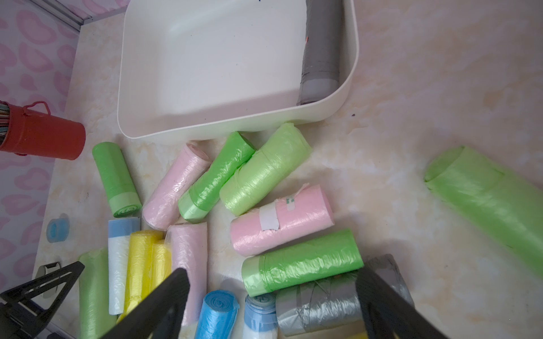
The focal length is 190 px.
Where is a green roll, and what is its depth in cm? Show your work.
Location: (285, 151)
Endpoints: (227, 208), (301, 134)
Span in the image = √((301 − 227)² + (208 − 134)²) = 105 px
Actual span ≈ 13.4 cm
Distance from the camera = focal length × actual span ÷ span in the image = 190 × 13.4 ÷ 105 = 24.2 cm
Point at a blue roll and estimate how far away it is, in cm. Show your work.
Location: (221, 306)
Endpoints: (200, 312), (235, 320)
Span in the image = √((235 − 200)² + (320 − 312)²) = 36 px
Actual span ≈ 4.9 cm
Distance from the camera = focal length × actual span ÷ span in the image = 190 × 4.9 ÷ 36 = 25.9 cm
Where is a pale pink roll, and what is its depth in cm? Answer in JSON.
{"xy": [161, 214], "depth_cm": 30.2}
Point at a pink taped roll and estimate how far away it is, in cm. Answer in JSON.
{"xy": [185, 237], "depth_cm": 27.8}
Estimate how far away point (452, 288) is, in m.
0.205
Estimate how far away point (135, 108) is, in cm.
33.3
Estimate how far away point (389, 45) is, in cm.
25.3
